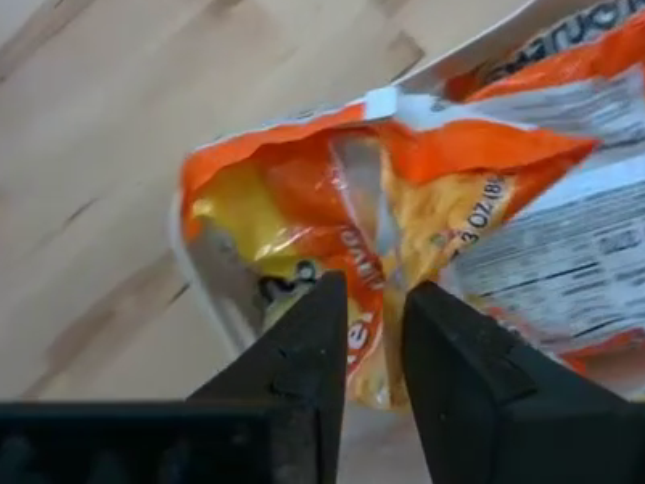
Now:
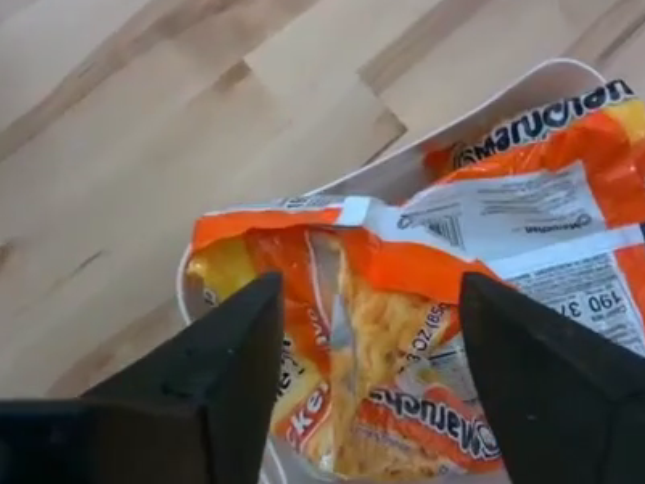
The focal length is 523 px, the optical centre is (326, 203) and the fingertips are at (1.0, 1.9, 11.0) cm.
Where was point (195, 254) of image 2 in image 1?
[194, 196]
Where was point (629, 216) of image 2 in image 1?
out of view
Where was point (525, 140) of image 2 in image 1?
[567, 47]
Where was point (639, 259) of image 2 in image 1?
out of view
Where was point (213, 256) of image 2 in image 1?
[219, 192]
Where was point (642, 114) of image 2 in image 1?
out of view
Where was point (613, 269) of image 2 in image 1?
out of view
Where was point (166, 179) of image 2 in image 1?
[157, 117]
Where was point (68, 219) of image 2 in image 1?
[51, 167]
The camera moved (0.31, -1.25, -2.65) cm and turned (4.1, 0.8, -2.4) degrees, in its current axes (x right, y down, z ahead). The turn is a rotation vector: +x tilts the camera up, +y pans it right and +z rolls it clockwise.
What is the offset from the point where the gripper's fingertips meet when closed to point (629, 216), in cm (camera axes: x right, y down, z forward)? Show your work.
In image 1: out of view, so can't triangulate
Depth by eye ≈ 19.6 cm
Right of the camera = (x - centre x) * depth / focal length = (629 - 326) * 19.6 / 523 = 11.4 cm
Down from the camera = (y - centre y) * depth / focal length = (216 - 203) * 19.6 / 523 = 0.5 cm
From the fingertips = (right, down, depth) - fingertips = (11.4, 0.5, 19.6) - (1.0, 1.9, 11.0) = (10.4, -1.4, 8.6) cm
Is that point where the fingertips would close? no
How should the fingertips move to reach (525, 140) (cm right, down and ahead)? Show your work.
In image 1: (567, 47)
Lens distortion: small
With the camera's turn undone = (567, 47) rotated by (-4.1, -0.8, 2.4) degrees = (559, 98)
Disparity in y = 98 - 140 = -42 px
Pixels from centre = 98 - 203 = -105 px
Depth = (focal length * move down - pixels from centre * move ahead) / disparity = (523 * (-1.25) - (-105) * (-2.65)) / (-42) = (-653.75 - 278.25) / (-42) = -932 / (-42) = 22.2 cm
Right of the camera = (x - centre x) * depth / focal length = (525 - 326) * 22.2 / 523 = 8.4 cm
Down from the camera = (y - centre y) * depth / focal length = (140 - 203) * 22.2 / 523 = -2.7 cm
From the fingertips = (right, down, depth) - fingertips = (8.4, -2.7, 22.2) - (1.0, 1.9, 11.0) = (7.4, -4.6, 11.2) cm
Is that point where the fingertips would close? no
